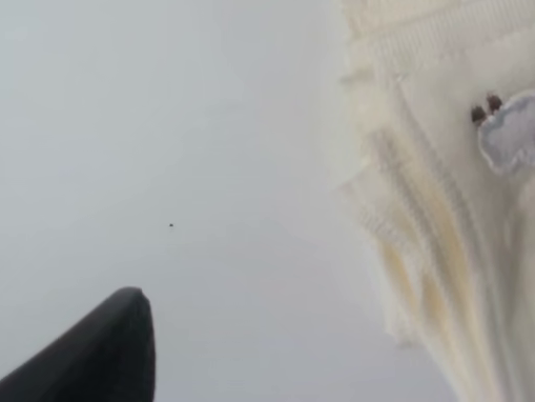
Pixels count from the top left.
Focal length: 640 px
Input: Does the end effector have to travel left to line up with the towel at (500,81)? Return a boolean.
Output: false
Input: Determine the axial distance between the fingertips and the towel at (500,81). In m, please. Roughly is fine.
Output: ~0.11 metres
